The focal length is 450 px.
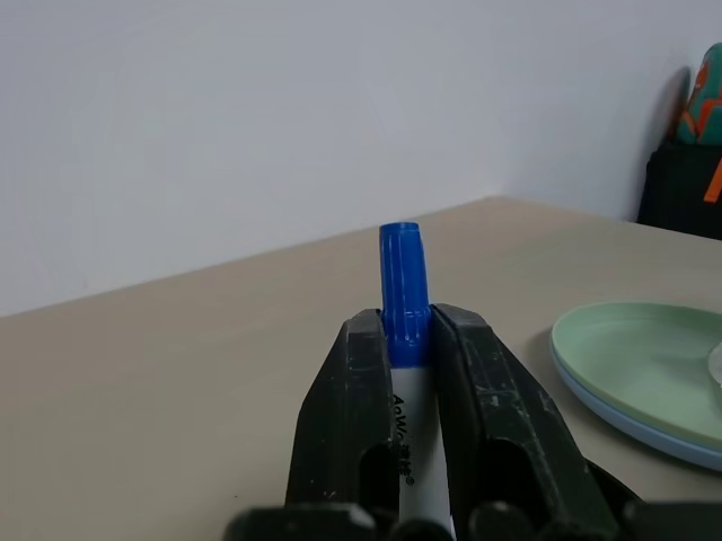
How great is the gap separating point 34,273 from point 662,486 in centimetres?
59.2

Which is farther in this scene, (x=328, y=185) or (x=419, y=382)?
(x=328, y=185)

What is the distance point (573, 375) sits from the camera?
31.3 cm

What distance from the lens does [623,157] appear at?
1.029 metres

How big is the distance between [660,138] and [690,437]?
109.1 centimetres

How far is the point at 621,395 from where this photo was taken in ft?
1.036

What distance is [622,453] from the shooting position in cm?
28.1

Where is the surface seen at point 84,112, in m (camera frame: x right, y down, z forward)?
(-0.291, -0.169, 0.462)

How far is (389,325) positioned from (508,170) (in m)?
0.830

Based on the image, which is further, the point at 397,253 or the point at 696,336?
the point at 696,336

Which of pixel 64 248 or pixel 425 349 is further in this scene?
pixel 64 248

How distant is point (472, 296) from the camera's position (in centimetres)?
48.6

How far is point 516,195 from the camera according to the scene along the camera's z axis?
0.884 m

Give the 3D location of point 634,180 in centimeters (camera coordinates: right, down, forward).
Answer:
(67.3, -22.8, 109.3)

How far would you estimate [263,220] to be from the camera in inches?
24.19

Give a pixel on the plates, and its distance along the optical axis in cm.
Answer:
[642,372], 33.7 cm

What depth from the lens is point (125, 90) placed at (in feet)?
1.562

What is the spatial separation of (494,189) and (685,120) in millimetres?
637

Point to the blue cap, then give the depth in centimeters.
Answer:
(403, 282), 9.7 centimeters
